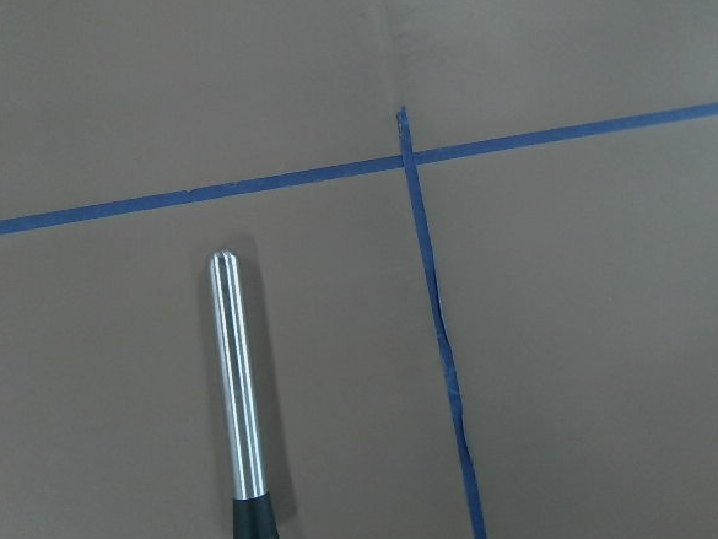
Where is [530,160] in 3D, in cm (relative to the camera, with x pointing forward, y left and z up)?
(45.5, -13.6, 8.6)

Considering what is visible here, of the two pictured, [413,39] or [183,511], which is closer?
[183,511]

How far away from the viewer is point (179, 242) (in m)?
0.415

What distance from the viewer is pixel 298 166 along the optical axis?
16.95 inches

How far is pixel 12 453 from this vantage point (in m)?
0.389

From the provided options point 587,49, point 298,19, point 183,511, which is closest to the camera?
point 183,511

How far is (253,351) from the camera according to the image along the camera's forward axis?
1.366 ft

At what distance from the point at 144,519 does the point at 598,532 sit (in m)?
0.341

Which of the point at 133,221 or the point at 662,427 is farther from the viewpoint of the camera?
the point at 662,427

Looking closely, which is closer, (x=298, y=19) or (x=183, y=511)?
(x=183, y=511)

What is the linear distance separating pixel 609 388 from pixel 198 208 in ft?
1.132

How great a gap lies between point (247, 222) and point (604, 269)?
28.2 centimetres

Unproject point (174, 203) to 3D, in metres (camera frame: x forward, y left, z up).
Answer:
(0.417, 0.135, 0.048)

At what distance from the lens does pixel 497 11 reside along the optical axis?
1.510ft

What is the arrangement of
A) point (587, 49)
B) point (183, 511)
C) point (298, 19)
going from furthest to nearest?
point (587, 49), point (298, 19), point (183, 511)

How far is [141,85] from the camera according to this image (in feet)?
1.374

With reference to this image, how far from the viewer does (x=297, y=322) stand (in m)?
0.422

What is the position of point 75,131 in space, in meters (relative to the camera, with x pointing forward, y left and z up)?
(0.410, 0.205, 0.099)

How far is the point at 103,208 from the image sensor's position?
0.409 meters

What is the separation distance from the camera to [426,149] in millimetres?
444

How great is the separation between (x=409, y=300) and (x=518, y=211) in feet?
0.367

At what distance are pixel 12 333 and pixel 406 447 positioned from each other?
0.964ft

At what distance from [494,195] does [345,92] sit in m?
0.140
